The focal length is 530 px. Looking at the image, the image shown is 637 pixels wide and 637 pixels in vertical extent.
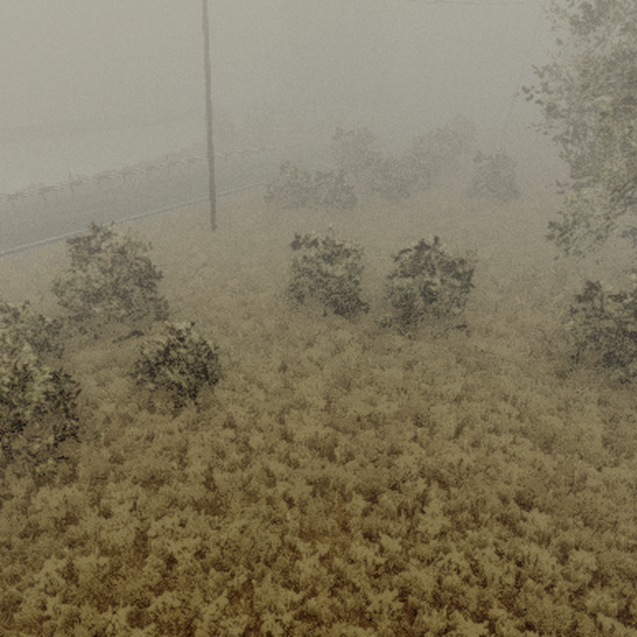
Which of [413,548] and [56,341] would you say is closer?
[413,548]

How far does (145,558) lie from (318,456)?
4.52 meters

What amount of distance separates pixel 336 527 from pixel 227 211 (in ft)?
76.1

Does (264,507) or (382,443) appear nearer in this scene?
(264,507)

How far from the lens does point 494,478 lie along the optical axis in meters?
11.7

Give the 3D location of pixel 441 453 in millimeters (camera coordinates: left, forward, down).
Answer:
(-2772, 12219, 3127)

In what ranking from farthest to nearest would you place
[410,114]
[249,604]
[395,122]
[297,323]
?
[410,114]
[395,122]
[297,323]
[249,604]

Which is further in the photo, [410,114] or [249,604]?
[410,114]

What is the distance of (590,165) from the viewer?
17987 mm

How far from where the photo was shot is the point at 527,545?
947cm

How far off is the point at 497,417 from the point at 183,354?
7.97 meters

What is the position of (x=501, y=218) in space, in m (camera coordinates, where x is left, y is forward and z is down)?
(-9.26, 28.93, -5.06)

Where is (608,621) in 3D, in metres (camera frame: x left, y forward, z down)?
(-4.49, 8.42, 4.77)

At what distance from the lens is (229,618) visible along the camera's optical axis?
7875 mm

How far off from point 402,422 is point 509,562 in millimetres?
4287

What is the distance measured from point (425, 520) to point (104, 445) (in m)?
7.58

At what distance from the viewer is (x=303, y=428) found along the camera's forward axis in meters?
12.7

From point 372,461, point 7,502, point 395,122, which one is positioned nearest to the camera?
point 7,502

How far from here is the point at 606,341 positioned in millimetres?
14897

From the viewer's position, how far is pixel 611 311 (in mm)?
14775

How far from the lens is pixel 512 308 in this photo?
1947cm
